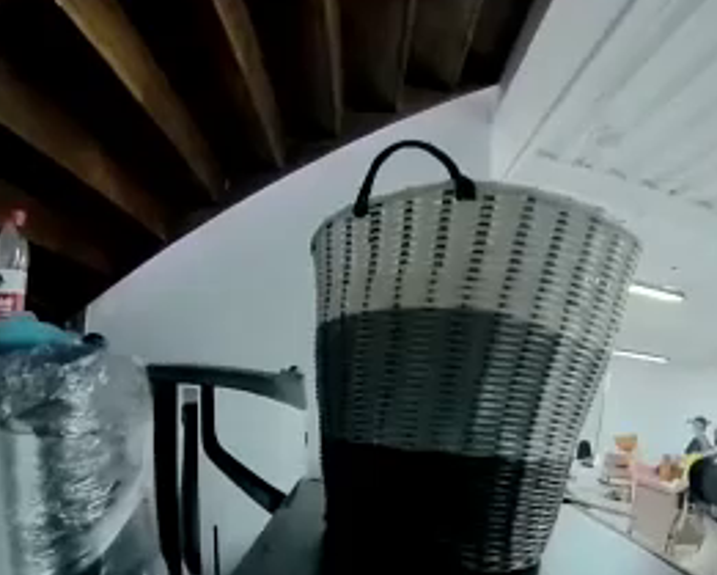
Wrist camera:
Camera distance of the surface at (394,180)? I'd say 1.927 meters.
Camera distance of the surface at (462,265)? I'd say 0.434 meters.
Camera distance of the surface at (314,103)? I'd say 1.684 meters.
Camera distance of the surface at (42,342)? I'd say 0.549 meters.
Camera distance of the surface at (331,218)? I'd say 0.557 meters.
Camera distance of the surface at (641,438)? I'd say 4.587 meters.
